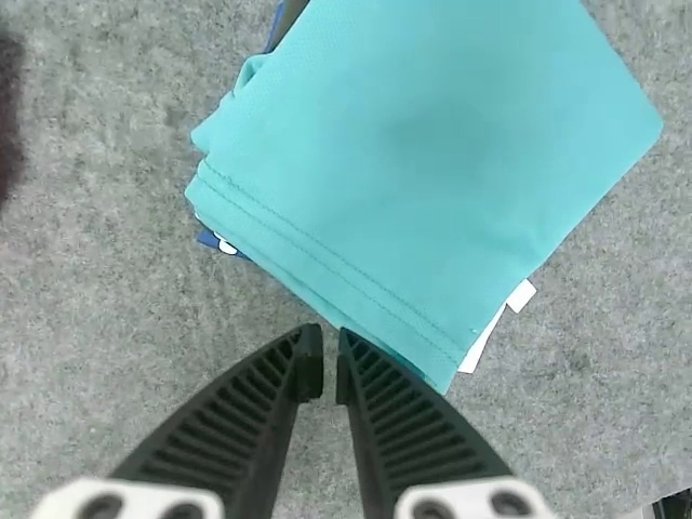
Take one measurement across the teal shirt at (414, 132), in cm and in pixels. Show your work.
True span: about 14.0 cm
Edges: (291, 28), (554, 250)
Span in pixels = sqrt((554 - 291)^2 + (250 - 28)^2) = 344 px
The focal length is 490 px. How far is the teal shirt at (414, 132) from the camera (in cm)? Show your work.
Distance from the camera = focal length * true span / span in pixels = 490 * 14.0 / 344 = 19.9 cm
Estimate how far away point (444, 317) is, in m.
0.199
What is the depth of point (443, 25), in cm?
19.0
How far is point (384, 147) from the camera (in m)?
0.194
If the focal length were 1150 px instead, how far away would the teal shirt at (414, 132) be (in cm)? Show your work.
Distance from the camera = focal length * true span / span in pixels = 1150 * 14.0 / 344 = 46.8 cm
